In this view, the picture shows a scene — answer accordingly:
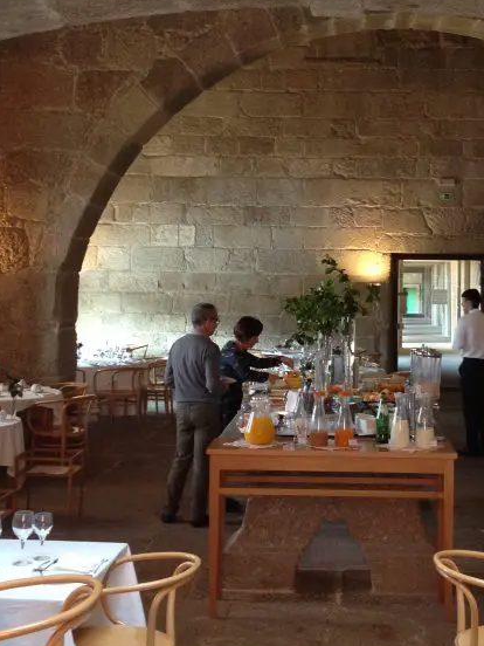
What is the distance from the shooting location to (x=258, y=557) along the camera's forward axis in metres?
4.70

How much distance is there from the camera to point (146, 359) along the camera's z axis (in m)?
11.0

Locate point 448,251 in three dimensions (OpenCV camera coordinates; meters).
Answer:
(2.33, -0.81, 11.26)

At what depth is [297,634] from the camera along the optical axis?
13.8 ft

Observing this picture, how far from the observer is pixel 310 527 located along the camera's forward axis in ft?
15.4

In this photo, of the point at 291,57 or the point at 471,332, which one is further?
the point at 291,57

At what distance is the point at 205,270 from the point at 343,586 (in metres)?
6.92

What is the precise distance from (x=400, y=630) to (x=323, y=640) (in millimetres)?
339

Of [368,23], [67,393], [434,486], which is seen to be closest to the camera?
[434,486]

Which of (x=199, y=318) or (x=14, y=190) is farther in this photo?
(x=14, y=190)

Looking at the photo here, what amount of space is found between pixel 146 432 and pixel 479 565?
4.70 m

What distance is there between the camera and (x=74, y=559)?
11.3ft

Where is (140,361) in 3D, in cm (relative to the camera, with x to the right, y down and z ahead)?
(-104, 38, 1063)

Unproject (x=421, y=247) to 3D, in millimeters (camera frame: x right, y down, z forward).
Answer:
(2021, -845, 11228)

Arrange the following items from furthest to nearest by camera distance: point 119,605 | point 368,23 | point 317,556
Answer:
1. point 368,23
2. point 317,556
3. point 119,605

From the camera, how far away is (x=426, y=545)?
182 inches

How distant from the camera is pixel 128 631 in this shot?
3407mm

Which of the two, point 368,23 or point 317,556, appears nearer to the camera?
point 317,556

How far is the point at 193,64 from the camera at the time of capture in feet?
23.8

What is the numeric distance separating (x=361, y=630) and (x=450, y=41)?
8307 millimetres

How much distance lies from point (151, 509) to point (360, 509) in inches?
73.8

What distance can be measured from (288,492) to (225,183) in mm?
7266

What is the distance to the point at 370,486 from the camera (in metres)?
4.41
